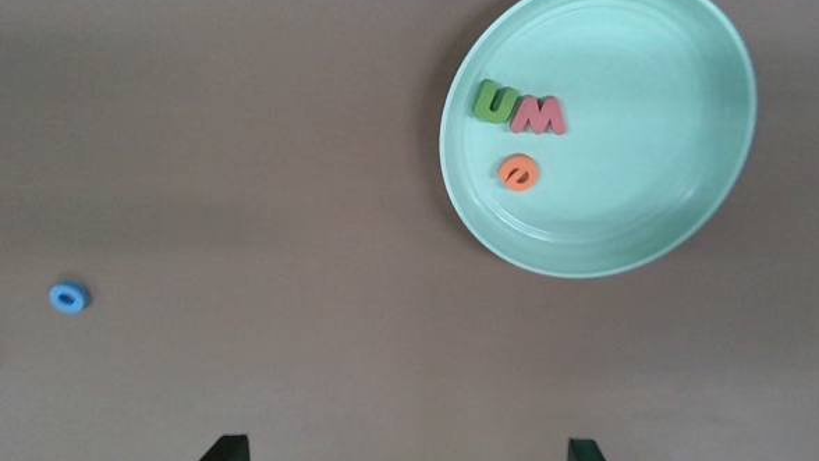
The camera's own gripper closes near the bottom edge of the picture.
Am I, at my fingertips, closer than 48 centimeters to the pale mint green plate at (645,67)? (Y/N)
=> Y
